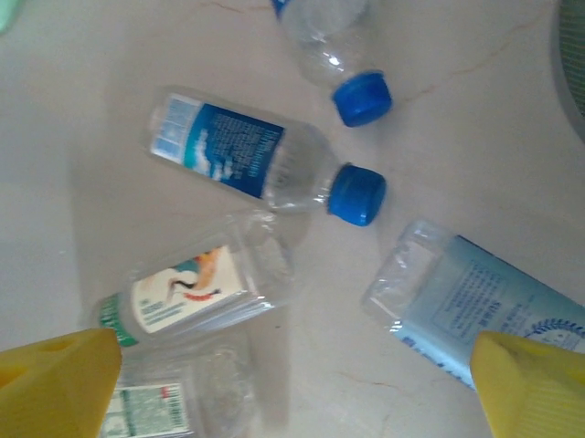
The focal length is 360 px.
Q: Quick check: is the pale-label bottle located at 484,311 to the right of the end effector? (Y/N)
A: Y.
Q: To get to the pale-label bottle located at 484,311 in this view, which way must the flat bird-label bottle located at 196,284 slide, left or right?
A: Right.
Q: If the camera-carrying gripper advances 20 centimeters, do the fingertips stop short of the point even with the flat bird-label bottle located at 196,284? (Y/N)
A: N.
